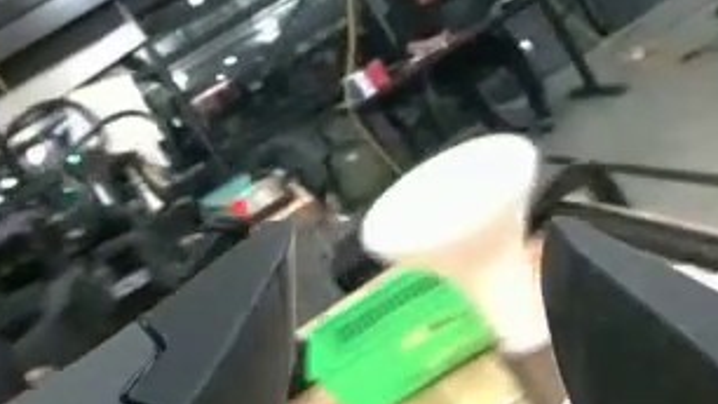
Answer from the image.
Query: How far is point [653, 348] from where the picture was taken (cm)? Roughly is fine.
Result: 8 cm.
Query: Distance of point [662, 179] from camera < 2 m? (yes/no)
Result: No.
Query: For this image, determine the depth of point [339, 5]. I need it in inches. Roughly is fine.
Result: 163 in.
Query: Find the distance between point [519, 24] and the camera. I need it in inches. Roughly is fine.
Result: 166 in.
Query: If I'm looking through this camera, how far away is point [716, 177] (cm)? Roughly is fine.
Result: 253 cm.
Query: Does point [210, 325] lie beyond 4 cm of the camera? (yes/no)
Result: Yes.
